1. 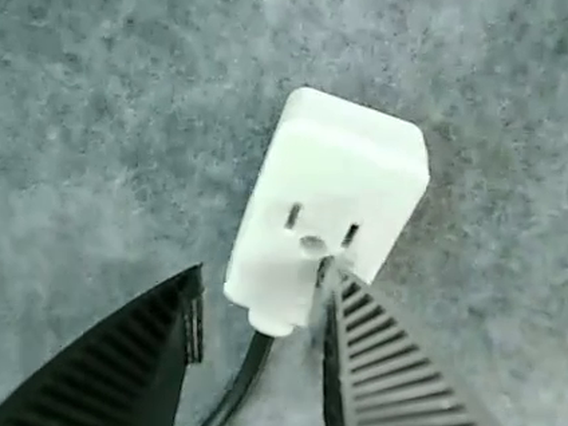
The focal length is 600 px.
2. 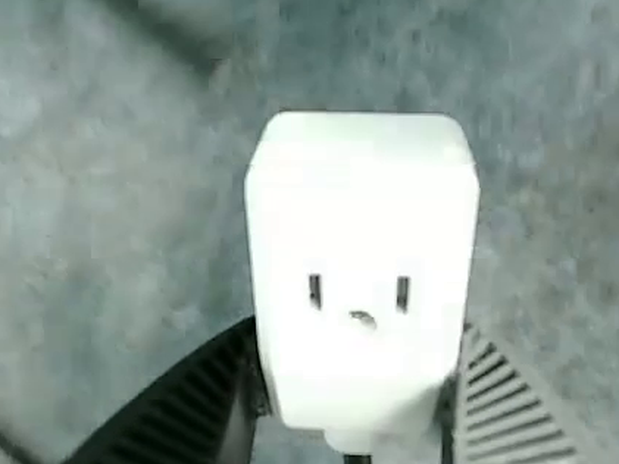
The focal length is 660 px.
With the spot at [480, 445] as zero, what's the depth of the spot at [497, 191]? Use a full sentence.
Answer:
Seen from the camera, the spot at [497, 191] lies further off than the spot at [480, 445] by about 61 millimetres.
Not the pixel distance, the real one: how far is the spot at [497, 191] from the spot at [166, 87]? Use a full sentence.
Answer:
Measured in 3D, the distance from the spot at [497, 191] to the spot at [166, 87] is 79 millimetres.
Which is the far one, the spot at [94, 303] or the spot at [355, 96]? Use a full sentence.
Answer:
Between the spot at [94, 303] and the spot at [355, 96], the more distant from the lens is the spot at [94, 303].
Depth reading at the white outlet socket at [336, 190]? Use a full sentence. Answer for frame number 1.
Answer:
The camera sees the white outlet socket at [336, 190] at a depth of 118 millimetres.
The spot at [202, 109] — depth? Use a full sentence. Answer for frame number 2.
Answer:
Judging by eye, the spot at [202, 109] is 152 millimetres from the camera.
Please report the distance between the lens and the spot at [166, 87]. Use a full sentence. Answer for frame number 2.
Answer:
Judging by eye, the spot at [166, 87] is 151 millimetres from the camera.
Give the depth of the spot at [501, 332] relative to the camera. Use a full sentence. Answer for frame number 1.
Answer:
The spot at [501, 332] sits 158 millimetres from the camera.
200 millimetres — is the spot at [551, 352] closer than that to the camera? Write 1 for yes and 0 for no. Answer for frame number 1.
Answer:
1
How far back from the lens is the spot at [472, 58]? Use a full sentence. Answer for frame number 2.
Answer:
The spot at [472, 58] sits 141 millimetres from the camera.
